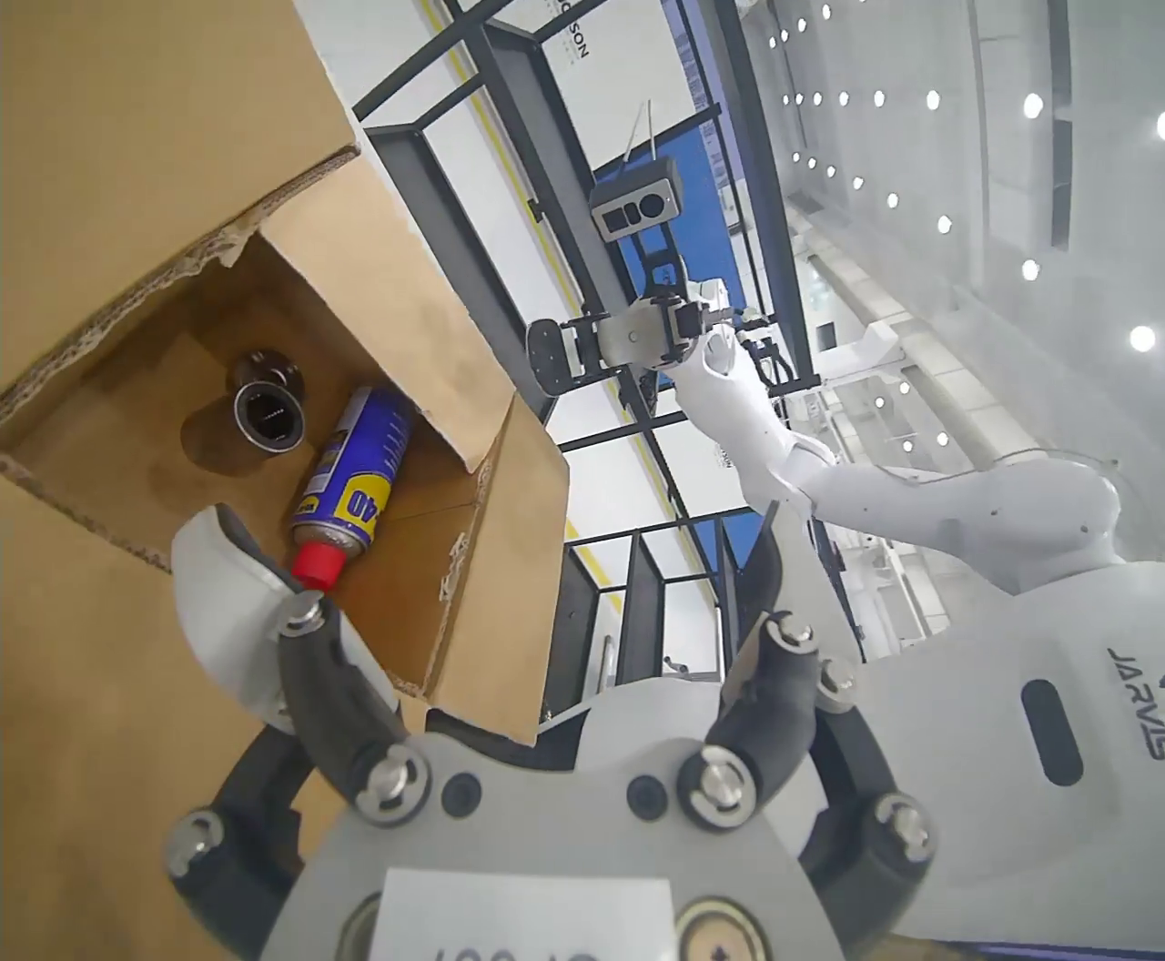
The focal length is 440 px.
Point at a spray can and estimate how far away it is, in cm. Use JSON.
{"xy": [346, 495], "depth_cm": 34.3}
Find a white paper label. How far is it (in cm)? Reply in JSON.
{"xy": [434, 915], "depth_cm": 4.4}
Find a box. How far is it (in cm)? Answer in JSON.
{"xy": [220, 221], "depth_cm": 20.2}
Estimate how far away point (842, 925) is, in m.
0.051
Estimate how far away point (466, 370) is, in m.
0.383
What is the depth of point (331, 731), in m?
0.061
